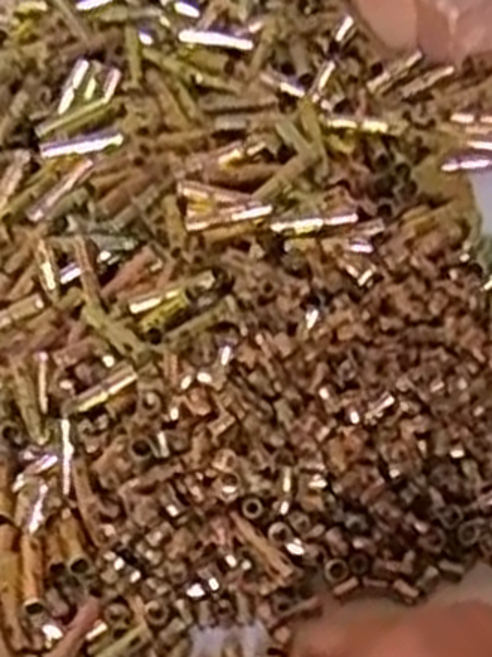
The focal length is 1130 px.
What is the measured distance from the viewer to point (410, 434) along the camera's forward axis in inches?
17.60

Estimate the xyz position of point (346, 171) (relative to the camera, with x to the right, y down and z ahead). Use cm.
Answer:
(4.8, -7.3, 54.6)

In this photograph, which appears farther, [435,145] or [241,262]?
[435,145]

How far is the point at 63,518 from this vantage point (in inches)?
18.25

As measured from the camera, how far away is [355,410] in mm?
445

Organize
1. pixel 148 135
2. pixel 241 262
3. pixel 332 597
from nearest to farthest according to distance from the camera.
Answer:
1. pixel 332 597
2. pixel 241 262
3. pixel 148 135

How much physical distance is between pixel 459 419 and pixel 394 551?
6.2 centimetres

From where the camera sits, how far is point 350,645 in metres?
0.36

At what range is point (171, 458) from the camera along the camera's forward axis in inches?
18.20

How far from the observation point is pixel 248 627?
1.446 feet

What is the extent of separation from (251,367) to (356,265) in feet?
0.23

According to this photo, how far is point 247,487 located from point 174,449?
1.33 inches

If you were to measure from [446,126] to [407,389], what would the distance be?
0.18 m

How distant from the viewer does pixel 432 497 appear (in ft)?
1.46

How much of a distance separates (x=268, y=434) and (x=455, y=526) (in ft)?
0.27

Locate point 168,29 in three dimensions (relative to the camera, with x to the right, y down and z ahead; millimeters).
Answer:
(-40, -157, 628)

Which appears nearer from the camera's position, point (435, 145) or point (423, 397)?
point (423, 397)

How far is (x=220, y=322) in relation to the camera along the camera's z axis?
47.4 cm

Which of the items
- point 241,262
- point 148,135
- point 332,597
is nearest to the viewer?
point 332,597

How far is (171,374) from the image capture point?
478mm

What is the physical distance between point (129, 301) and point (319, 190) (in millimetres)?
101

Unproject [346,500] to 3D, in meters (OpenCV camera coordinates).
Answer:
(0.040, 0.069, 0.448)
